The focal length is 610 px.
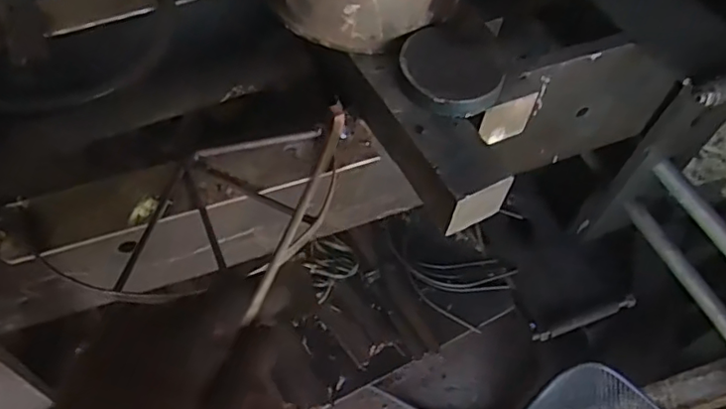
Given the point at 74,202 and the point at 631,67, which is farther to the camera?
the point at 631,67

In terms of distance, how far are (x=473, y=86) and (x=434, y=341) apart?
0.613 metres

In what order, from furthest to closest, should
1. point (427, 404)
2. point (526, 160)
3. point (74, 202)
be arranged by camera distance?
point (427, 404) > point (526, 160) > point (74, 202)

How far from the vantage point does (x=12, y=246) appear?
0.420 metres

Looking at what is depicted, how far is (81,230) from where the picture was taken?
433 mm

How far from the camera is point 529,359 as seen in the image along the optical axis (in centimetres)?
126.9

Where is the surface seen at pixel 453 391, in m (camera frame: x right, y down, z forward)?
(0.201, 0.413, 1.348)

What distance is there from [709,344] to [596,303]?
0.208 m

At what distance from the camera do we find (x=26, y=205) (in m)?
0.437

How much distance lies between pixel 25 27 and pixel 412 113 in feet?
1.137

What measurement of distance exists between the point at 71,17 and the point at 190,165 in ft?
0.697

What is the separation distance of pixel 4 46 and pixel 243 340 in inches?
15.02

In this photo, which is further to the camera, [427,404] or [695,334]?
[427,404]

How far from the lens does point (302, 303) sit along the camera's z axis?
3.297ft

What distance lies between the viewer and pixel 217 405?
283mm

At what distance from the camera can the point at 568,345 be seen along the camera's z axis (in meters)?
1.193

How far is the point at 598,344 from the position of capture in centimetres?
120.1

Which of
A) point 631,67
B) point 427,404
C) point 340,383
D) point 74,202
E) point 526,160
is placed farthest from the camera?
point 427,404

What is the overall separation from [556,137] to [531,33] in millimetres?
297

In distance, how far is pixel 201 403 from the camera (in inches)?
10.91

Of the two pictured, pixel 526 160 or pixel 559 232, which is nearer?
pixel 526 160

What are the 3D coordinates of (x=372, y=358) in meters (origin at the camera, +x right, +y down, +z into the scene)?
(0.015, 0.244, 0.963)

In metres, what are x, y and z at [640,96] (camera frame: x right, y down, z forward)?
(0.304, -0.118, 0.668)
